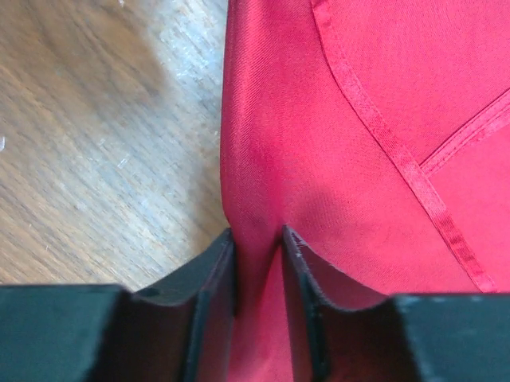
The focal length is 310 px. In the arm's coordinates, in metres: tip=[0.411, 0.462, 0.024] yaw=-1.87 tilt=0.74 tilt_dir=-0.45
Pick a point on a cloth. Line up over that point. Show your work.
Cloth: pixel (365, 131)
Where the gripper would land: (258, 233)
Offset right in the image ≈ 0.050 m
Offset up in the image ≈ 0.048 m
Image right, in the arm's axes = (cos(yaw), sin(yaw)) = (cos(-1.87), sin(-1.87)) = (-0.295, -0.956)
Image up, in the arm's axes = (-sin(yaw), cos(yaw)) = (0.956, -0.295)
Move = offset right * image right + offset up * image up = 0.050 * (-0.295, -0.956) + 0.048 * (0.956, -0.295) = (0.031, -0.062) m
Goal = tip + move = (0.411, 0.462) + (0.031, -0.062) = (0.442, 0.400) m
Length of the move = sqrt(0.031^2 + (-0.062)^2) = 0.069 m
Lined up to begin with (within 0.02 m)? 0.069 >= 0.02, so no
